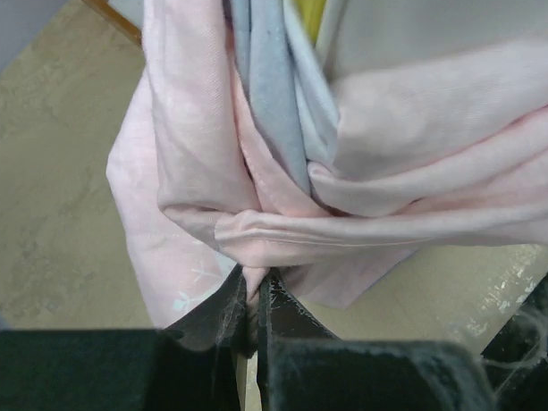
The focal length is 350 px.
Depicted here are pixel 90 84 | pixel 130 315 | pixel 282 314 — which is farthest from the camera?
pixel 90 84

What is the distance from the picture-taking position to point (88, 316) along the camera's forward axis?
16.19 inches

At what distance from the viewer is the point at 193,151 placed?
0.103m

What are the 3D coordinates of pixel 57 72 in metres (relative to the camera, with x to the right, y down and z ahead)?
(-0.306, -0.187, 0.491)

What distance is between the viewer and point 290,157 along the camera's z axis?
4.27 inches

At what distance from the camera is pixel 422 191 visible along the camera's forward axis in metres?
0.107

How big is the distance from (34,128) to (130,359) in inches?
22.11

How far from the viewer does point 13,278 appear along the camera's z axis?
0.439 m

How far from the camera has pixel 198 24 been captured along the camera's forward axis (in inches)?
3.76

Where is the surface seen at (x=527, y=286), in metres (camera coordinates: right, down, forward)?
(0.254, 0.081, 0.341)

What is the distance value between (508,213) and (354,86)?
2.44 inches

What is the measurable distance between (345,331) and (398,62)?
31.4 cm

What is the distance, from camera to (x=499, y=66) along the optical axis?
95mm

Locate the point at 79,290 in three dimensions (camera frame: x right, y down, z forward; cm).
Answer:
(-23.7, 10.4, 42.0)

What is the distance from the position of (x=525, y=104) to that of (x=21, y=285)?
1.743 ft

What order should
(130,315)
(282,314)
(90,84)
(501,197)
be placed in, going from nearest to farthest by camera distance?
(282,314) < (501,197) < (130,315) < (90,84)

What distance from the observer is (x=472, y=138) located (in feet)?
0.332

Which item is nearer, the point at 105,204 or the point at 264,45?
the point at 264,45

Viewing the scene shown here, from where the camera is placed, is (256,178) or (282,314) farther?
(256,178)

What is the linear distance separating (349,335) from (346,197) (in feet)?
0.952

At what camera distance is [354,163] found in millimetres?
104

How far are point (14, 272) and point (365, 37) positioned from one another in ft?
1.679
